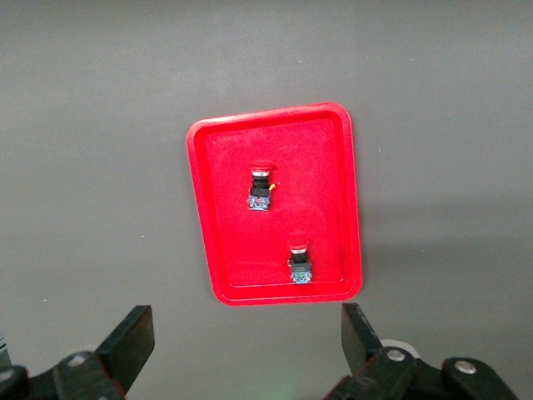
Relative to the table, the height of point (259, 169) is 1 in.
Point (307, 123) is 0 in above the table.
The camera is 21 in above the table.
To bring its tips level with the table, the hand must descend 16 in.
